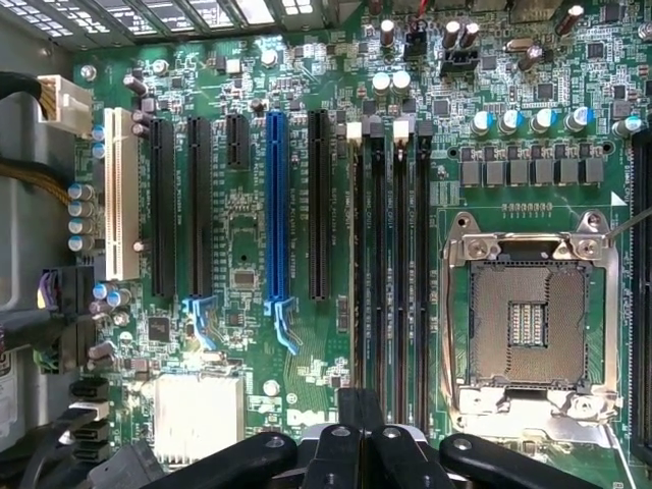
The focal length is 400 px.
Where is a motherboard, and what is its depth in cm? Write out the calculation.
Position in the image: (381, 203)
Opposite edges: (70, 244), (643, 244)
Size in the image = 643 − 70 = 573 px
True size ≈ 27.4 cm
Distance = focal length × true size ÷ size in the image = 400 × 27.4 ÷ 573 = 19.1 cm
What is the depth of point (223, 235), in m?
0.21
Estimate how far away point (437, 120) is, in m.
0.19
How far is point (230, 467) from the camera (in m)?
0.09
